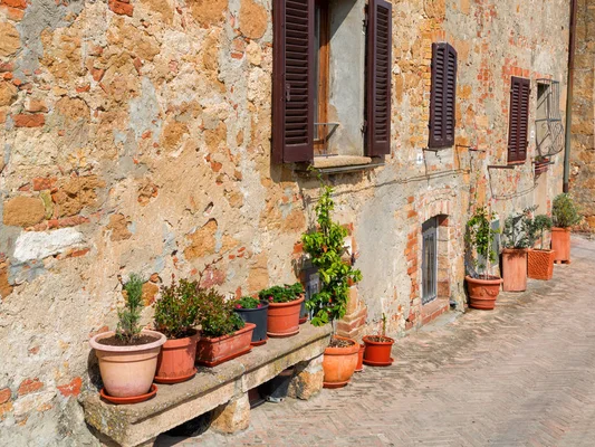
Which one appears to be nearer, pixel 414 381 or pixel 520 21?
pixel 414 381

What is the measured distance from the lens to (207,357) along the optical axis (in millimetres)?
4825

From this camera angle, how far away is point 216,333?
4813mm

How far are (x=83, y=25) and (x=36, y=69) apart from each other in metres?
0.43

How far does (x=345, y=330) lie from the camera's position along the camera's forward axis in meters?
7.06

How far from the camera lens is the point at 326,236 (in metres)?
6.32

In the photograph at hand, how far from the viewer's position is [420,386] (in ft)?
21.8

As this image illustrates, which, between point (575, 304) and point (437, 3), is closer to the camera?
point (437, 3)

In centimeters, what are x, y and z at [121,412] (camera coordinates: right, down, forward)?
(-97, 104, 405)

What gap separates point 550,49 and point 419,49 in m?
6.42

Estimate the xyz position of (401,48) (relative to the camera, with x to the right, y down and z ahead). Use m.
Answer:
(1.11, -1.87, 7.87)

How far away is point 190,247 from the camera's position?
5.06m

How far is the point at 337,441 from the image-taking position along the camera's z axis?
527 cm

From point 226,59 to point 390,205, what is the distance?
3.11 metres

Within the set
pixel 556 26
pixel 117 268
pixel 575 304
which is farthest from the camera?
pixel 556 26

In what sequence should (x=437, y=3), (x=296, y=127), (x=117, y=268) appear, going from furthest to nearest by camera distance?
(x=437, y=3) > (x=296, y=127) > (x=117, y=268)

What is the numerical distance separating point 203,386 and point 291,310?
125 centimetres

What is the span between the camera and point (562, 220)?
13.7 meters

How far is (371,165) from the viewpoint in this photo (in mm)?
7140

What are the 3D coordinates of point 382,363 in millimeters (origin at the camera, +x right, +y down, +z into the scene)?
(820, 1354, 7124)

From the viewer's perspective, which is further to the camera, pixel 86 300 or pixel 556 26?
pixel 556 26

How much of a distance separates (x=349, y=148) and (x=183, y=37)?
2.58m

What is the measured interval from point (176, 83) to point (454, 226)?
568 cm
